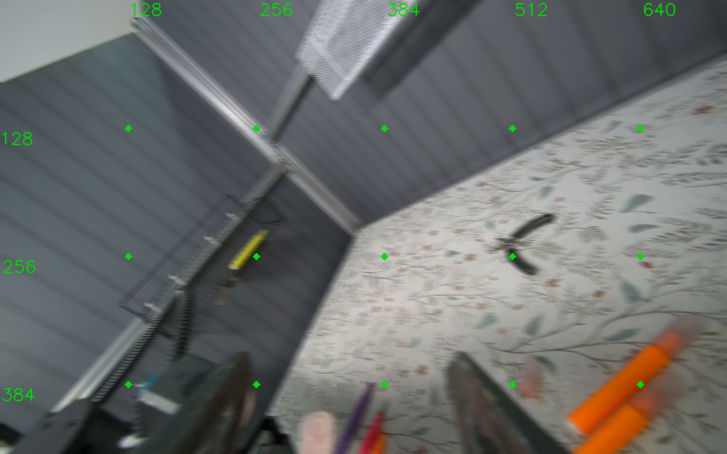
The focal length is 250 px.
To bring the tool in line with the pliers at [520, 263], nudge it right.
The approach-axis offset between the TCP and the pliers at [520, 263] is 23.9 cm.
